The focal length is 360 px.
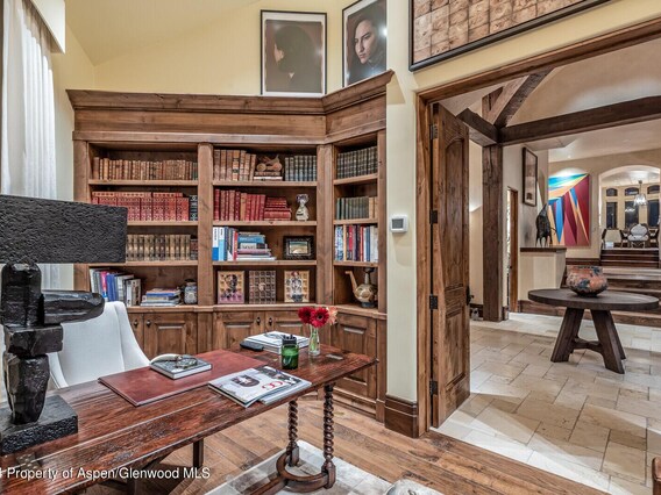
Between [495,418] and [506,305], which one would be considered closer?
[495,418]

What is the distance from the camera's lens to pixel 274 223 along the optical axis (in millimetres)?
3179

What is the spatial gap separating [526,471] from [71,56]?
4.45 meters

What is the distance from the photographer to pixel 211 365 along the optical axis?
5.90 ft

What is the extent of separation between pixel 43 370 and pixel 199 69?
3099mm

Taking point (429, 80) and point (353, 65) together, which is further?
point (353, 65)

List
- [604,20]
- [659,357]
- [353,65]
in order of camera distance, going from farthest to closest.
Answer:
1. [659,357]
2. [353,65]
3. [604,20]

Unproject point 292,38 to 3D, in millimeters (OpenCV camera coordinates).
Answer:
(-359, -1986, 3445)

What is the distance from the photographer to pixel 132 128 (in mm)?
3096

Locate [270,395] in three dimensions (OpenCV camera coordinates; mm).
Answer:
(-237, 588, 1433)

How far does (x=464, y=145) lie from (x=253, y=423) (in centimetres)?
280

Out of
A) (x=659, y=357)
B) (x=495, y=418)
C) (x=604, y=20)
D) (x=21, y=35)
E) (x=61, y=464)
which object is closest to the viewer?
(x=61, y=464)

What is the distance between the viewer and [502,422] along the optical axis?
108 inches

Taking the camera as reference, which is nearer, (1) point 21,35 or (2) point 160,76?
(1) point 21,35

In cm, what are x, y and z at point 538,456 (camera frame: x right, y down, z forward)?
(133, 133, 230)

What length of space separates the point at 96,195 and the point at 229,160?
1.18m

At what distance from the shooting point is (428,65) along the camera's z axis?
241 centimetres

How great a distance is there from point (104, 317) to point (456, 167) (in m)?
2.71

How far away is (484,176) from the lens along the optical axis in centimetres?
627

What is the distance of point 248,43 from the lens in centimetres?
344

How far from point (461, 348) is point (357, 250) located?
1176 millimetres

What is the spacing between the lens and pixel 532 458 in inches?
89.6

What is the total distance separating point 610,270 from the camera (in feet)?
27.6
